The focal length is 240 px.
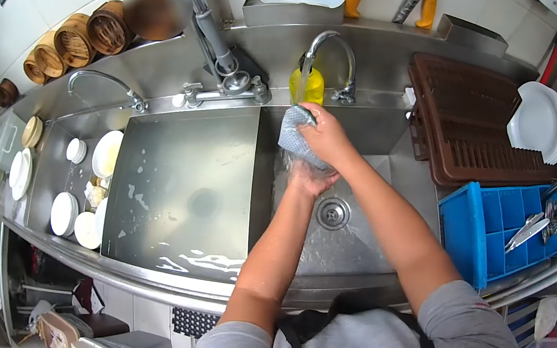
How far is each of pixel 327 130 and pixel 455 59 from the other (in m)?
0.405

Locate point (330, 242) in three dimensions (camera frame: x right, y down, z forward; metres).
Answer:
(0.168, 0.229, 0.761)

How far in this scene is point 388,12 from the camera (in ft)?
1.299

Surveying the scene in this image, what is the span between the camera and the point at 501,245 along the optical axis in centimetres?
31.2

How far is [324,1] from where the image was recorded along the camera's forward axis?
329 millimetres

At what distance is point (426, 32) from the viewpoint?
412 millimetres

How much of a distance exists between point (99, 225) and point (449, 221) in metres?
1.051

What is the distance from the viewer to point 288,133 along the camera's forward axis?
36.9 cm

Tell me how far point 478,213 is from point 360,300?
0.260 meters

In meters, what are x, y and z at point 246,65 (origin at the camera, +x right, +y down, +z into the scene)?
(-0.077, -0.250, 0.518)

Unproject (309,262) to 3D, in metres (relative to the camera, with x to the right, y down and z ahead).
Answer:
(0.099, 0.291, 0.747)

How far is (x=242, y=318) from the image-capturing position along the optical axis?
271 millimetres

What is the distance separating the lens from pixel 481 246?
28.9 cm

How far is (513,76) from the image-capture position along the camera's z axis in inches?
14.42

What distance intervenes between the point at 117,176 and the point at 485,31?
1.087 meters

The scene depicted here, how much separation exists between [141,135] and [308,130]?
58.7 centimetres

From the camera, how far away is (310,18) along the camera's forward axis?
1.343ft

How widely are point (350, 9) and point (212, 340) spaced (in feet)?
1.972
